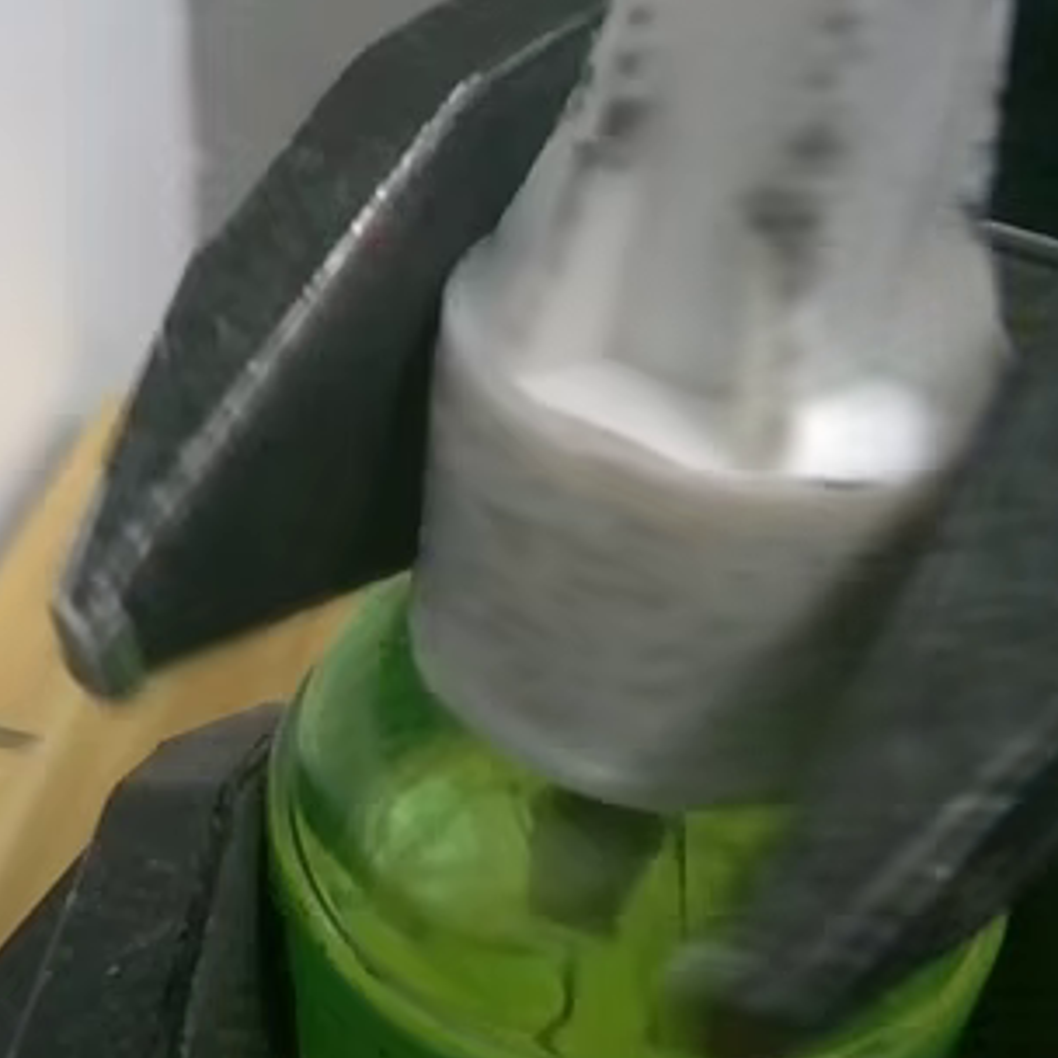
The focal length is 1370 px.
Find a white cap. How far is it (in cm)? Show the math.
Pixel: (718, 360)
Edge pixels: (466, 269), (996, 320)
Apparent span = √((996 - 466)² + (320 - 269)²) = 532 px
Physical span ≈ 2.3 cm
Distance = focal length × physical span / apparent span = 1370 × 2.3 / 532 = 5.9 cm
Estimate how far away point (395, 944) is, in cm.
6.6
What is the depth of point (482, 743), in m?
0.065
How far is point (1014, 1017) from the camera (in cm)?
7.3
